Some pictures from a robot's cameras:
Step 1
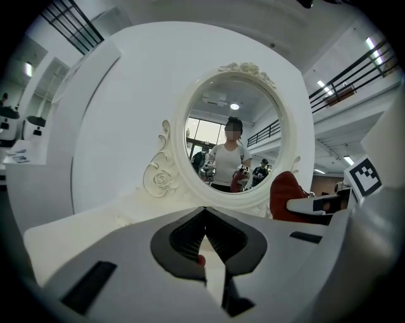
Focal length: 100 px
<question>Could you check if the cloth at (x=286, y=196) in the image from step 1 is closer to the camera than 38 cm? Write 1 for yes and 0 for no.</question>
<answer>1</answer>
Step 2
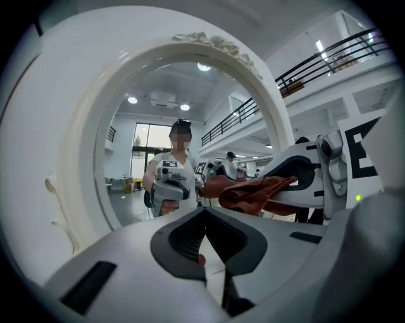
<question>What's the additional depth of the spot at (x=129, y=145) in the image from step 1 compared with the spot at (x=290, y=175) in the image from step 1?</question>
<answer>19.5 cm</answer>
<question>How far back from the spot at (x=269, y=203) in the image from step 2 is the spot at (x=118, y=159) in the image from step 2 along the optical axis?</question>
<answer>448.0 cm</answer>
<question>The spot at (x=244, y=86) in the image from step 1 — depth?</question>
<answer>39.5 cm</answer>
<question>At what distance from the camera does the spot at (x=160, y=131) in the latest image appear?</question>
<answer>611.2 cm</answer>
